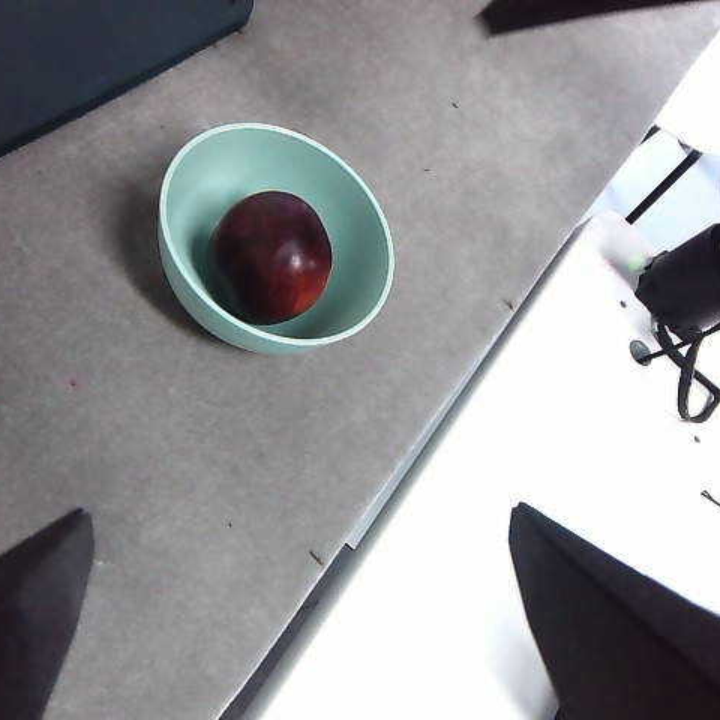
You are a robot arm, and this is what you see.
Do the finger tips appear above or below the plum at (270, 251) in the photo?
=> below
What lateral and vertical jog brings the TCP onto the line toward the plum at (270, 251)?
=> 1.7 centimetres left, 0.8 centimetres up
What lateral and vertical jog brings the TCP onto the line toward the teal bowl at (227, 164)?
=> 4.1 centimetres left, 4.3 centimetres up
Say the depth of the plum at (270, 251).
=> 31.8 centimetres
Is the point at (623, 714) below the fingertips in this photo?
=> yes
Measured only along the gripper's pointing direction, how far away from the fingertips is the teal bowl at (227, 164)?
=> 26.4 centimetres
